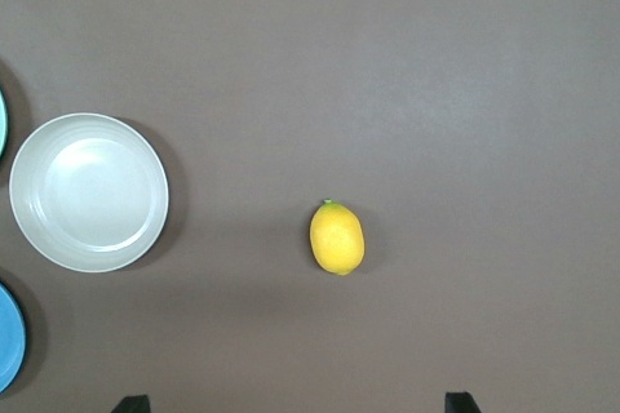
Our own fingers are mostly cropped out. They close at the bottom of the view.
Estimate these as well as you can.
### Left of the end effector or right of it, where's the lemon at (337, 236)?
Right

